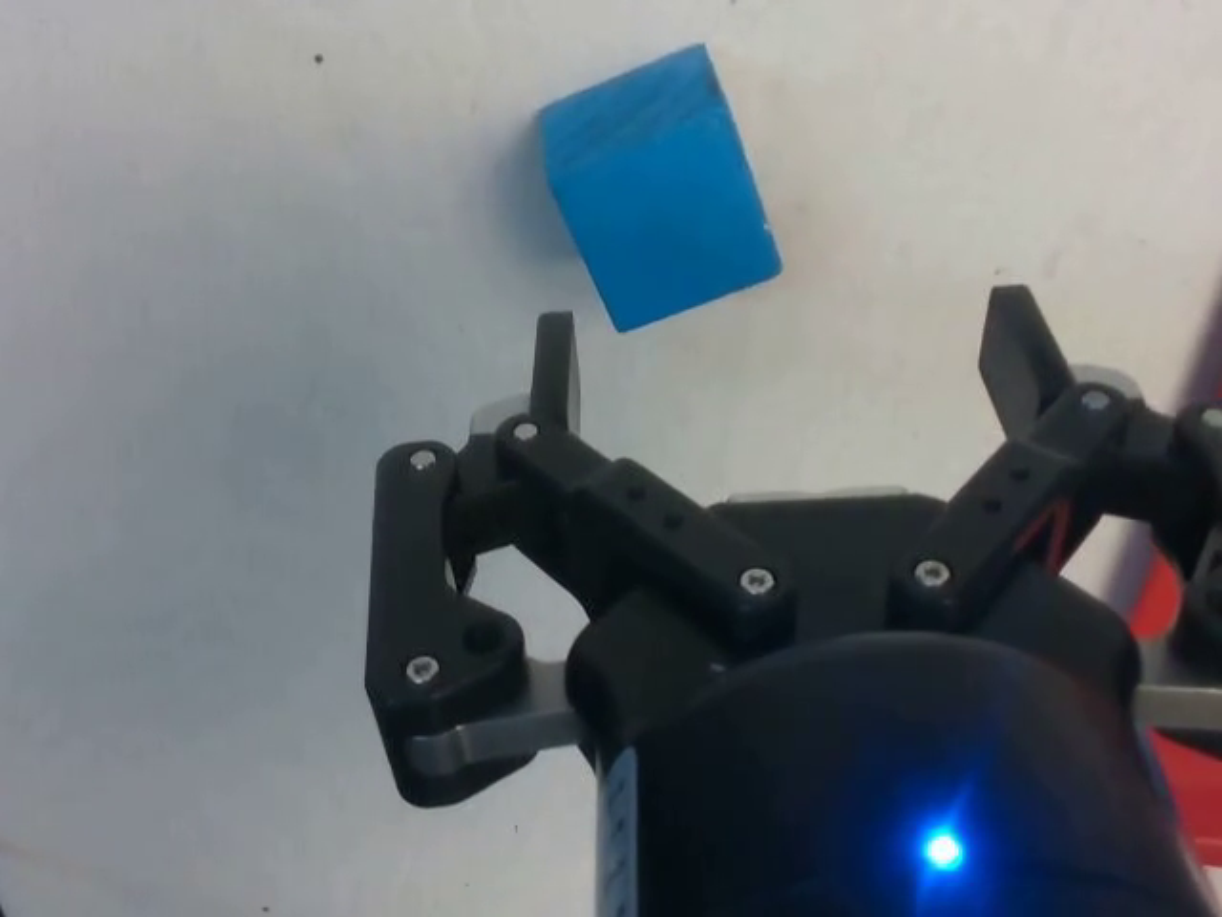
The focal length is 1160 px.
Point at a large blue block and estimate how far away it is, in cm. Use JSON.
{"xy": [652, 182], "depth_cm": 29.4}
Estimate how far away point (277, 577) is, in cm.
43.5
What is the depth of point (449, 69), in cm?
32.4
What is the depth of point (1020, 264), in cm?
36.9
